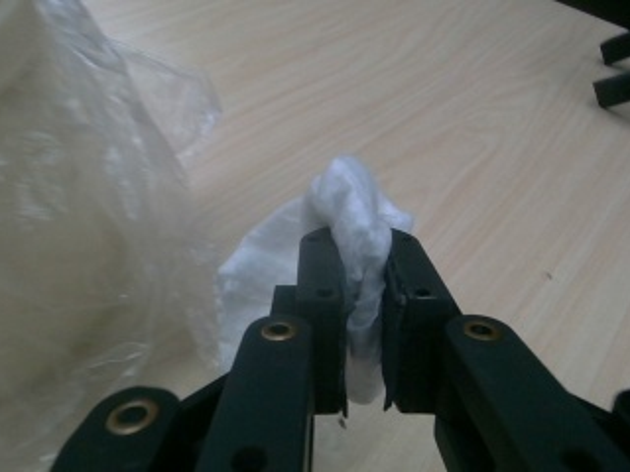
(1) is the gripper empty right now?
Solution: No, it's holding a crumpled white piece of tissue or cloth.
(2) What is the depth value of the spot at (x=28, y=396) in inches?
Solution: 5.3
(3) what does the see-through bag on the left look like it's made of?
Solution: It looks like thin clear plastic.
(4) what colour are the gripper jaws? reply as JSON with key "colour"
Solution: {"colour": "black"}
